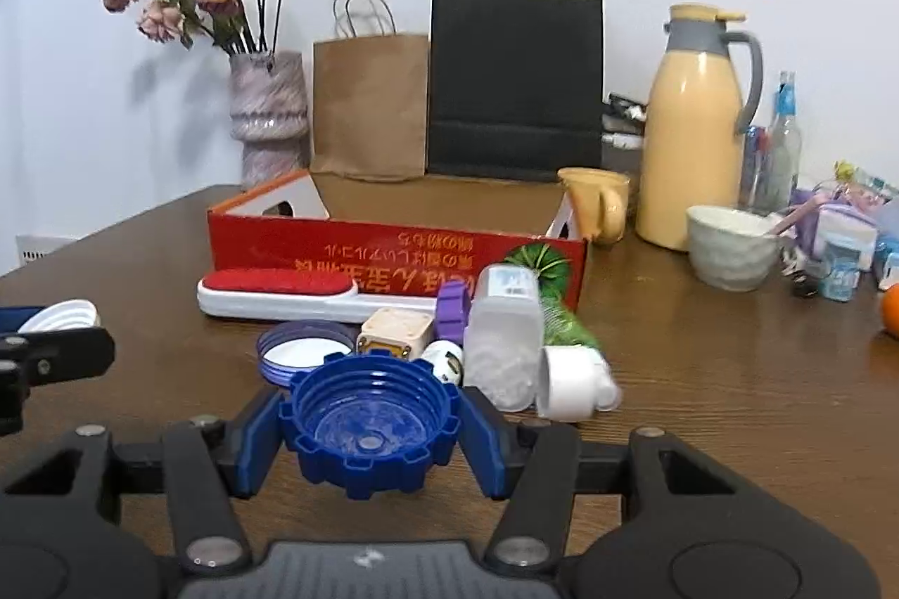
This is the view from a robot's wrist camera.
Poking the blue round lid at pixel (367, 422) so it drifts toward the white plastic bottle at pixel (504, 330): left or right side, as the camera sees it? left
If I put my fingers on the left side of the blue round lid at pixel (367, 422), from the camera's view, are they between the blue round lid at pixel (367, 422) and the white plastic bottle at pixel (504, 330)? no
